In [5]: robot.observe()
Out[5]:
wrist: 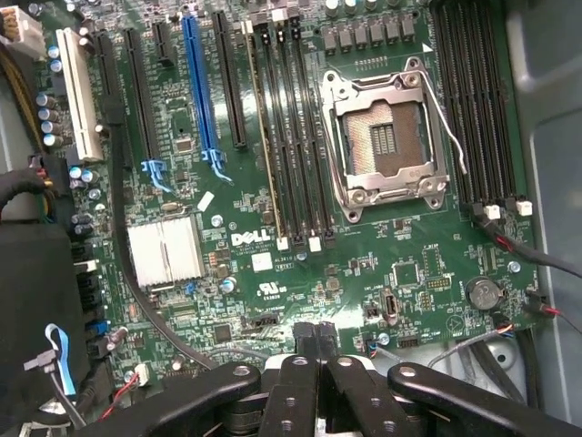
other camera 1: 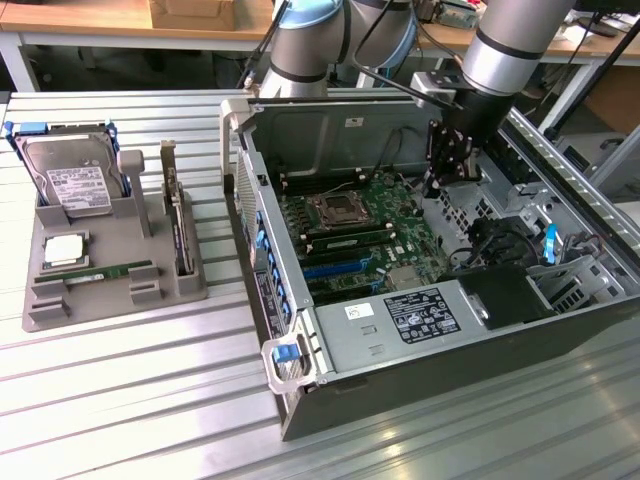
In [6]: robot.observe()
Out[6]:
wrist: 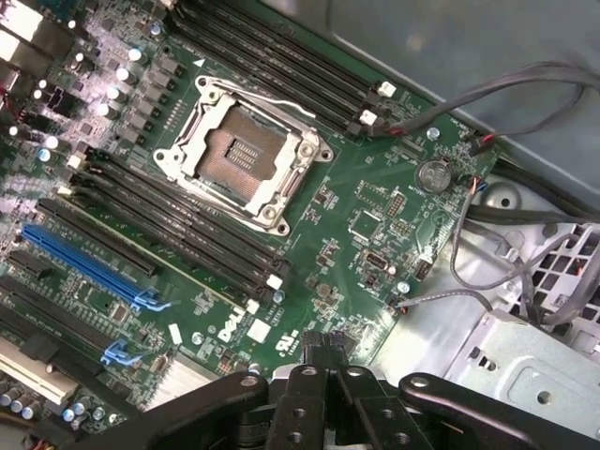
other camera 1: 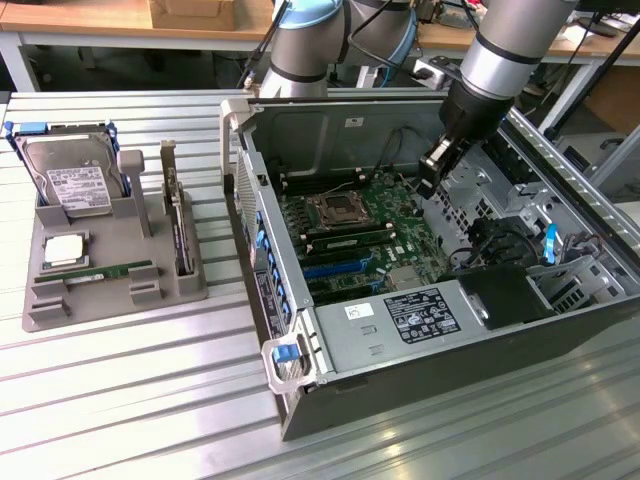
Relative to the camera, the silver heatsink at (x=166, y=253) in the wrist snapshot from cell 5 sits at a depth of 242 millimetres.
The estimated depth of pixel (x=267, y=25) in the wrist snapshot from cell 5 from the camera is 226 millimetres.
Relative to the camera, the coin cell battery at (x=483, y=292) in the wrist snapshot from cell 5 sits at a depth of 240 millimetres.
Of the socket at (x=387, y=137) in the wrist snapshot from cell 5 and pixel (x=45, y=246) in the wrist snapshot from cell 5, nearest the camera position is pixel (x=45, y=246) in the wrist snapshot from cell 5.
